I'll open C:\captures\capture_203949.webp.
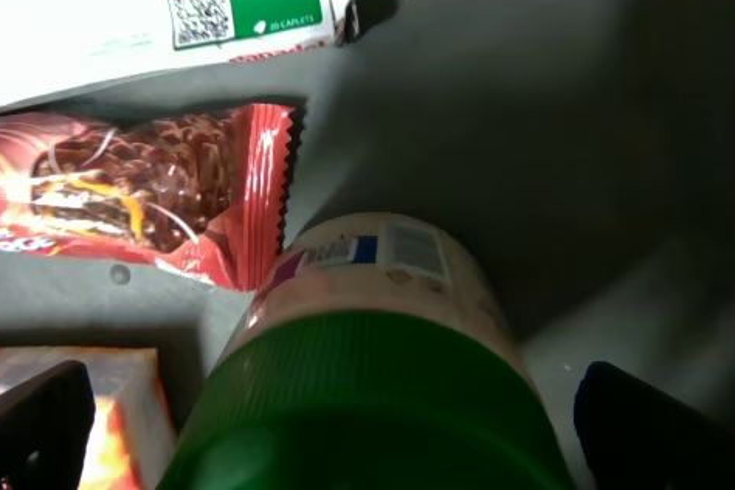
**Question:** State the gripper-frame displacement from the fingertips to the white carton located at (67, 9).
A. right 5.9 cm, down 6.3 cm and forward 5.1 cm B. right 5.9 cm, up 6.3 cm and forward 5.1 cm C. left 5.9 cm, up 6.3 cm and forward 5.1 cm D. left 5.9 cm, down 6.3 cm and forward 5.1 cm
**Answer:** C

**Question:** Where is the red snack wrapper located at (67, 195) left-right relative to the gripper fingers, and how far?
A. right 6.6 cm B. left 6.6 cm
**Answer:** B

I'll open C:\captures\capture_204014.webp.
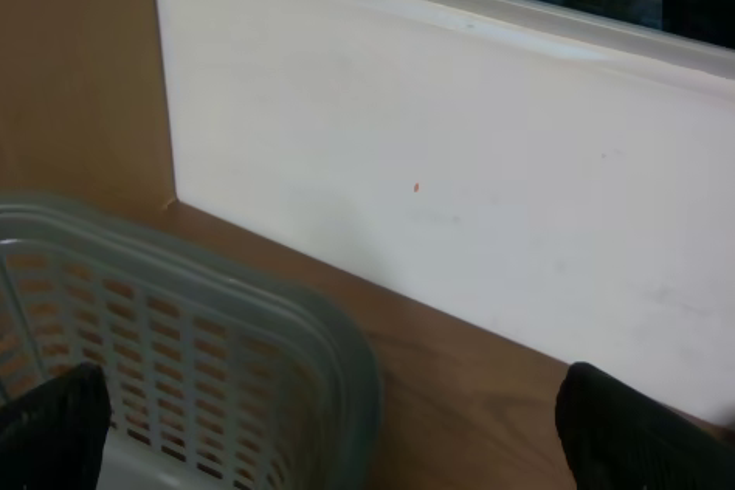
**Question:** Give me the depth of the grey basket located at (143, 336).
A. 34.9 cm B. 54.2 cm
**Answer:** A

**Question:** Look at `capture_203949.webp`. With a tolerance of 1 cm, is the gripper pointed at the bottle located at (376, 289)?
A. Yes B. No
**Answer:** B

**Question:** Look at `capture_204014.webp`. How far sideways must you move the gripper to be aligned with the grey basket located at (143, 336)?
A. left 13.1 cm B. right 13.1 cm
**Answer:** A

